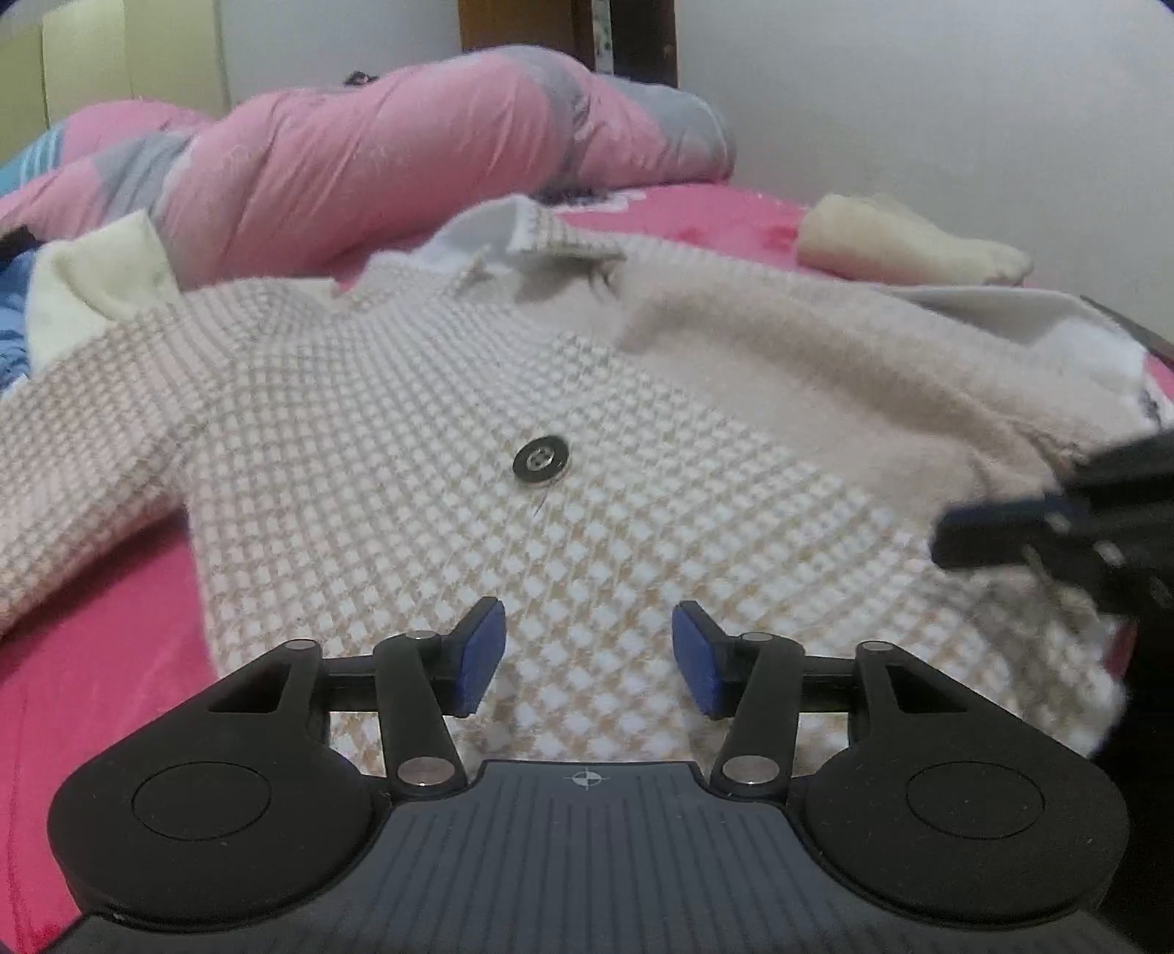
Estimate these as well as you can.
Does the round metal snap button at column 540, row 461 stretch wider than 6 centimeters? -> No
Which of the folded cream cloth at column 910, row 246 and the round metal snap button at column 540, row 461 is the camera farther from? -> The folded cream cloth
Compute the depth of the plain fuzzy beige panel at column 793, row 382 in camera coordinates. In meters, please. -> 0.28 meters
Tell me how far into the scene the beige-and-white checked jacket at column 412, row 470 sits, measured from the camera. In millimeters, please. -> 266 millimeters
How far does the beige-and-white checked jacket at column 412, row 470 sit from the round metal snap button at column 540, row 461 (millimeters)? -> 68 millimeters
